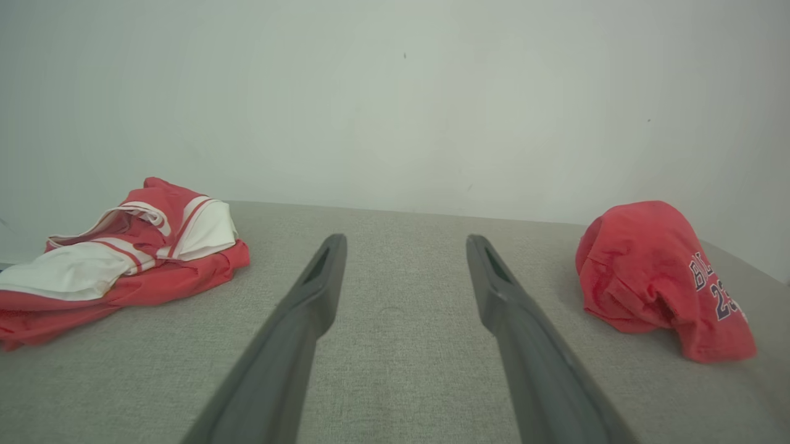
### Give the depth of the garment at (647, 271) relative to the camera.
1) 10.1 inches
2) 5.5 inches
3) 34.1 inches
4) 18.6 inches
1) 10.1 inches

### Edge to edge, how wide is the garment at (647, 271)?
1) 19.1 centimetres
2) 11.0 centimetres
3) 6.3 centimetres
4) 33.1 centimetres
2) 11.0 centimetres

